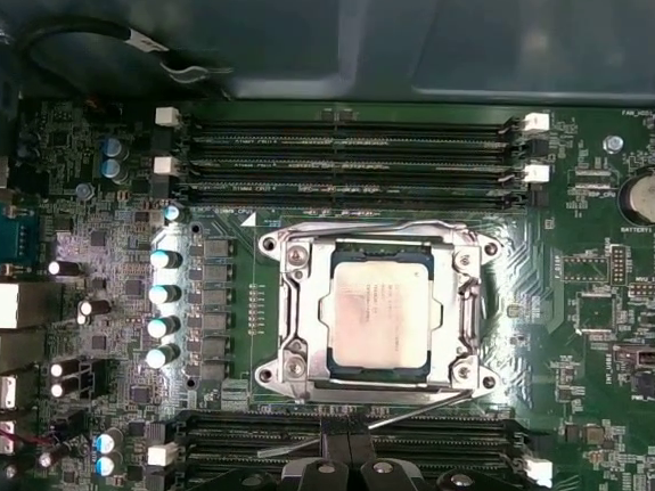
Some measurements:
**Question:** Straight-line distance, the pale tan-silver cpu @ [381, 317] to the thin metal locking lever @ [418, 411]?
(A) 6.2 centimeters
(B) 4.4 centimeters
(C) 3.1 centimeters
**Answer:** B

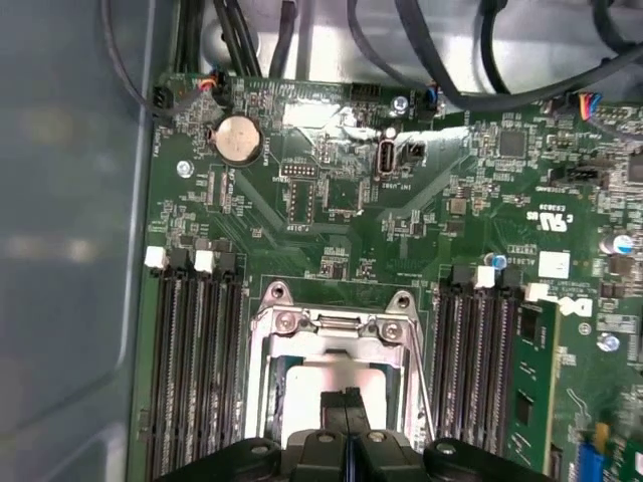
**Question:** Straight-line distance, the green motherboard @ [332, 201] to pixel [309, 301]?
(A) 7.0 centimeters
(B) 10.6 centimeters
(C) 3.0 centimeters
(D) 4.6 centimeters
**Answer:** D

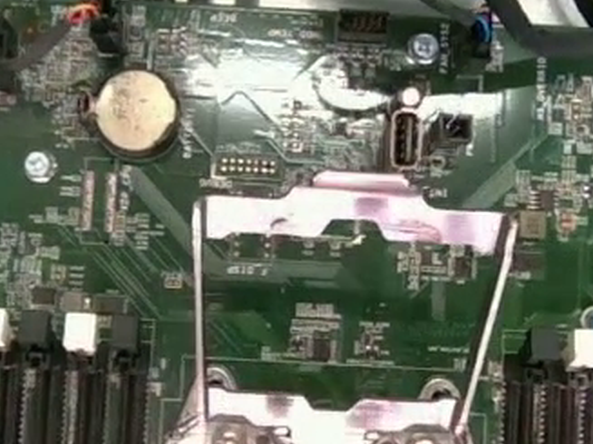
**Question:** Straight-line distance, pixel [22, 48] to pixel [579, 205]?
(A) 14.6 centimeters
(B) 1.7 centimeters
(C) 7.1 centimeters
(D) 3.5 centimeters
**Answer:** A

